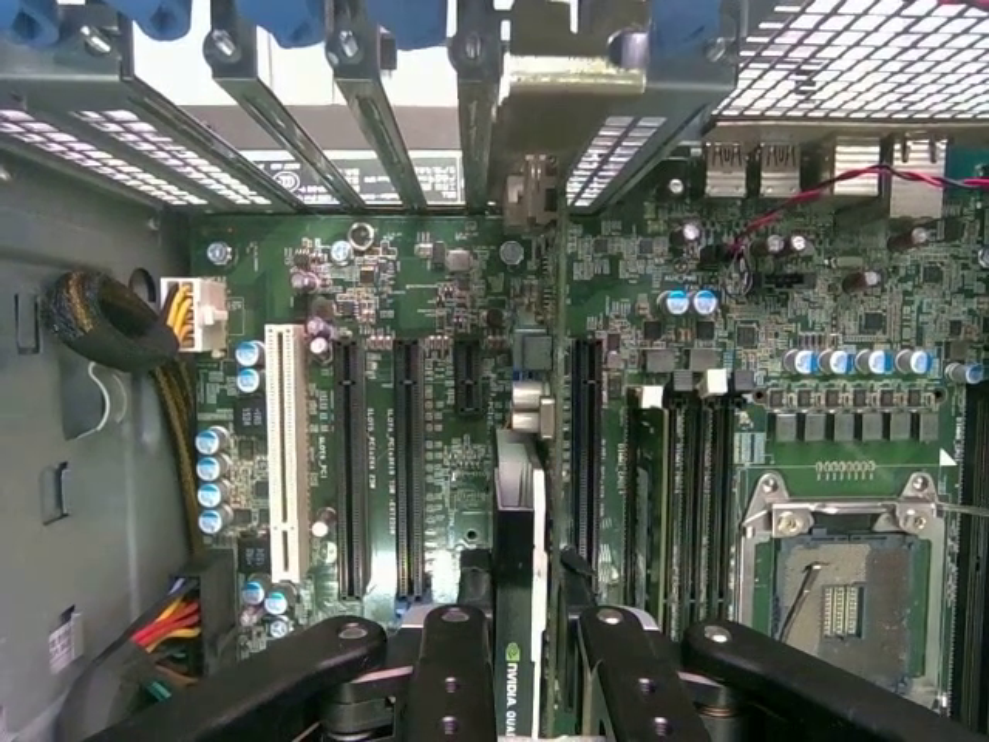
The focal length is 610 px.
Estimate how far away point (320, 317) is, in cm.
20.9
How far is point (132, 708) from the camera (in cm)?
16.5
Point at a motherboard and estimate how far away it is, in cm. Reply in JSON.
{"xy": [739, 421], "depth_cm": 21.8}
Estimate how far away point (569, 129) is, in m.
0.125
